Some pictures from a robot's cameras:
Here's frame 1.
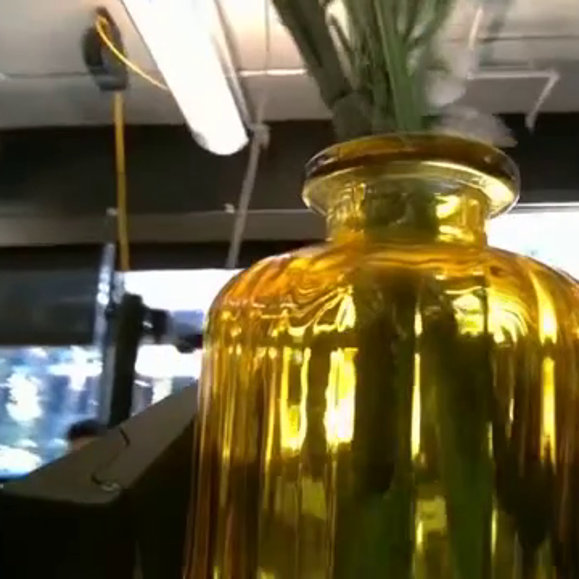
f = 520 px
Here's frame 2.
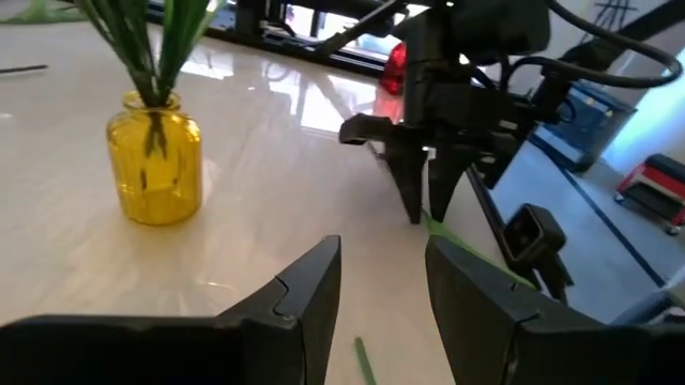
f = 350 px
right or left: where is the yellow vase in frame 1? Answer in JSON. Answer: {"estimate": "right"}
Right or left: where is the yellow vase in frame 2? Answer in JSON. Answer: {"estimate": "left"}
